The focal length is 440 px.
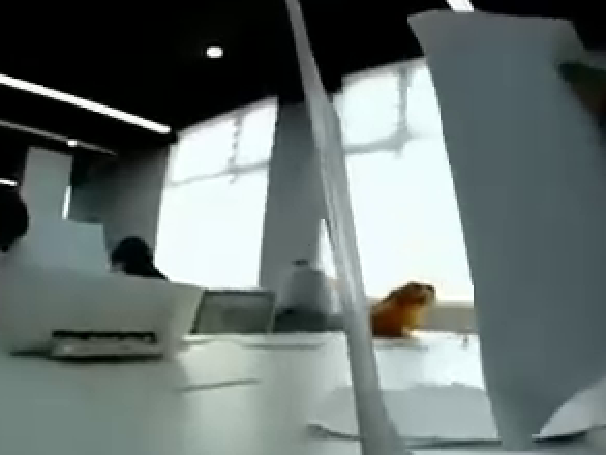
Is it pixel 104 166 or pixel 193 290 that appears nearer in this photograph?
pixel 193 290

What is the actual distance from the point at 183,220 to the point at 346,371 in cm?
399.3

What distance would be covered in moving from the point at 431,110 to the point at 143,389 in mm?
2796

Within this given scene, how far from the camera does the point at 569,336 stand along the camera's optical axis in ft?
0.923

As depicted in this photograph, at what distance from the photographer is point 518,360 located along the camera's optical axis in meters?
0.280

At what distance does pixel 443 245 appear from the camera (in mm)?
2641

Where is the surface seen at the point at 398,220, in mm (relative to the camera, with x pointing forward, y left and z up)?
(2888, -637, 53)

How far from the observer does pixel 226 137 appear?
431.6 centimetres

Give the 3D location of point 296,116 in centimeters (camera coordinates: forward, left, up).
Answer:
(368.6, 7.1, 95.3)

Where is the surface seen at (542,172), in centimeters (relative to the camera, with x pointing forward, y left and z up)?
(26.7, -16.2, 4.2)

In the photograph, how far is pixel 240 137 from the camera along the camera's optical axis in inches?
163.33

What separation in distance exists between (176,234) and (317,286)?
2.431m

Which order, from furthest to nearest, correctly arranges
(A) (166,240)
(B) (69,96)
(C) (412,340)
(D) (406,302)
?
(A) (166,240), (B) (69,96), (D) (406,302), (C) (412,340)

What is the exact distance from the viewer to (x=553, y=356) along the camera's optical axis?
28.0cm

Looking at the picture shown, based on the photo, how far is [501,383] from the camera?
282 millimetres

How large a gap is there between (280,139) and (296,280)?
5.077ft

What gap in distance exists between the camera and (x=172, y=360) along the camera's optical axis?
0.748 metres

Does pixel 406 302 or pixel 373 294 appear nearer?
pixel 406 302

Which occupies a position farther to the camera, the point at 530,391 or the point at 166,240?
the point at 166,240

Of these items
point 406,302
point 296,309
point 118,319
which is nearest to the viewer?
point 118,319

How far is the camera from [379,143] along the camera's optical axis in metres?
3.109

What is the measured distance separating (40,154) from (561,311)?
6144 mm

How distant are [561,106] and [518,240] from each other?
10.5cm
